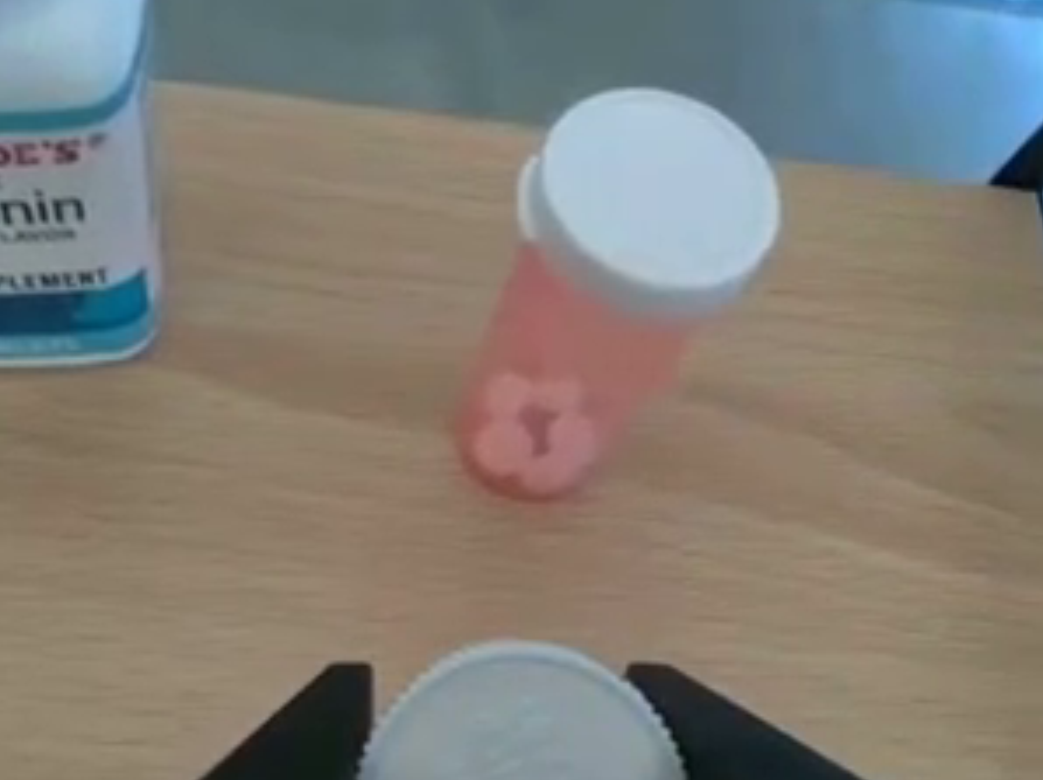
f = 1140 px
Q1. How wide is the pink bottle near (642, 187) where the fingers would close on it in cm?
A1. About 2.3 cm

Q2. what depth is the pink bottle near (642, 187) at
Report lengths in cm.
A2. About 11.8 cm

